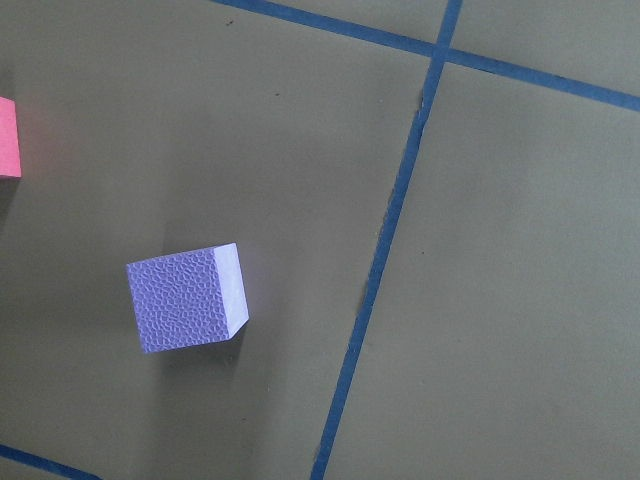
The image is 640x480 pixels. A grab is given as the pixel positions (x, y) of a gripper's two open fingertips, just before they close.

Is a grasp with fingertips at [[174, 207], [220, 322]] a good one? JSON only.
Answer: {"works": false, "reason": "finger_hits_object"}

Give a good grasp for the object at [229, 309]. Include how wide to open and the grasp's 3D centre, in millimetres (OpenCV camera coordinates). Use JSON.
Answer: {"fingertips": [[183, 232], [209, 353]], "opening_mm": 89, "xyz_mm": [-89, 39, 330]}

